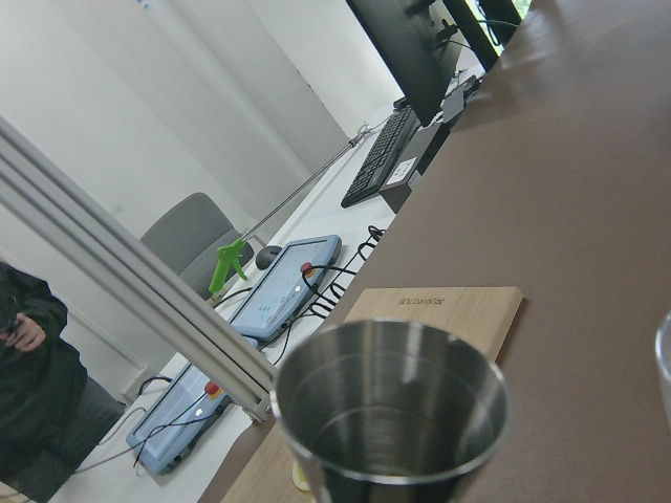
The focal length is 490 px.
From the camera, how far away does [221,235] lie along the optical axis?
2366 millimetres

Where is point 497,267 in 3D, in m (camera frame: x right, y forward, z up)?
(0.191, 0.578, -0.016)

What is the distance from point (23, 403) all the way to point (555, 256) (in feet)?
4.278

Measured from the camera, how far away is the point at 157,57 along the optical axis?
2.525m

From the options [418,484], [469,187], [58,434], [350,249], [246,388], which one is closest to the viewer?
[418,484]

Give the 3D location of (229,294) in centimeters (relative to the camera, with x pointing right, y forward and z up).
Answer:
(-29.6, 135.2, -11.3)

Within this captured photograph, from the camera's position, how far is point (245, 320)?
110.3 centimetres

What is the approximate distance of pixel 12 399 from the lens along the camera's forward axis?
1224 mm

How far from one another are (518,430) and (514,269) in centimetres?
20.4

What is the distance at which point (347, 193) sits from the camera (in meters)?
1.312

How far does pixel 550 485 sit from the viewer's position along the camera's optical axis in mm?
360

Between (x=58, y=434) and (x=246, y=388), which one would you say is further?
(x=58, y=434)

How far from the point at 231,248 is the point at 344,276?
0.461 metres

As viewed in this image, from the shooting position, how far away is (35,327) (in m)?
1.227

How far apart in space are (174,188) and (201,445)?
6.387 ft

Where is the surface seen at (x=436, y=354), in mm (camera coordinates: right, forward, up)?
(50, 241, -50)

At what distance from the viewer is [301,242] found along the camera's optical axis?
4.010 ft

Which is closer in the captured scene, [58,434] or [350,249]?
[350,249]

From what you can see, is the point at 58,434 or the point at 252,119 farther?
the point at 252,119

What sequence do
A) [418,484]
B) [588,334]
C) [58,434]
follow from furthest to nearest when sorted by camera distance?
[58,434] > [588,334] > [418,484]

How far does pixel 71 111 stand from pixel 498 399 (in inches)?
100.90

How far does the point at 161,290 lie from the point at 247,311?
1.923 ft

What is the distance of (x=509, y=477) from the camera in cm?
38.5
